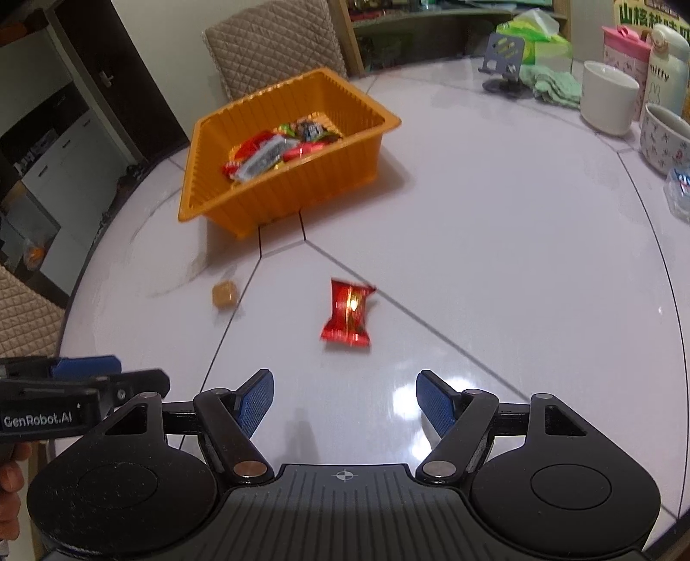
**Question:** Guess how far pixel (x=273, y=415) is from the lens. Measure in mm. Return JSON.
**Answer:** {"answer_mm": 211}

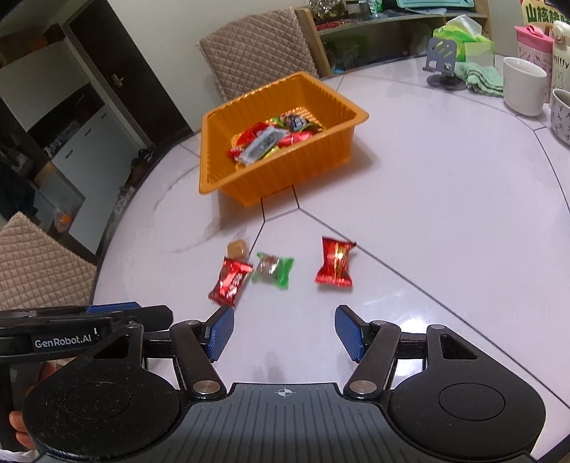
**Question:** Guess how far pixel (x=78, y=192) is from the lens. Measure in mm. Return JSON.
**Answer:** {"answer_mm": 1728}

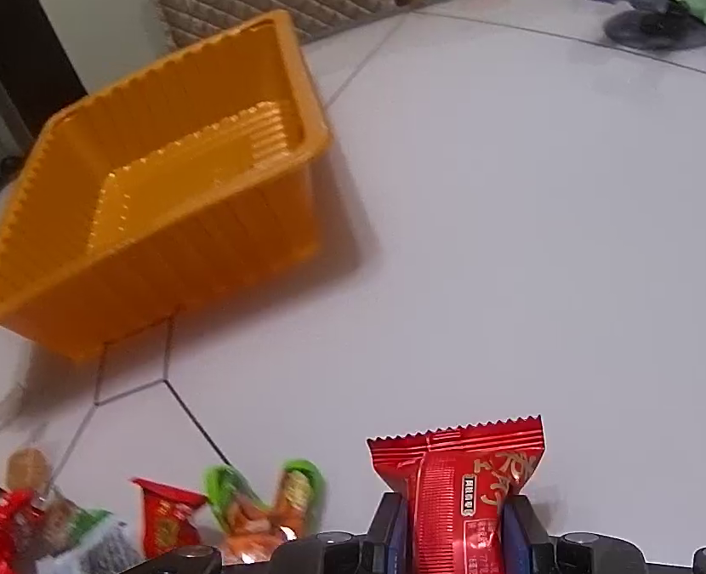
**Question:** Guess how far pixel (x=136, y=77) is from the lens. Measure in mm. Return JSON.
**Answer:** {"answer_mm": 480}

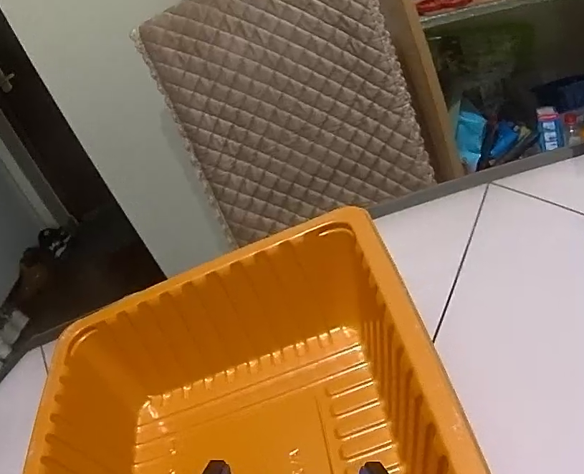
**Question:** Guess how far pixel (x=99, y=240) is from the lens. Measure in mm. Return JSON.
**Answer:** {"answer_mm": 2764}

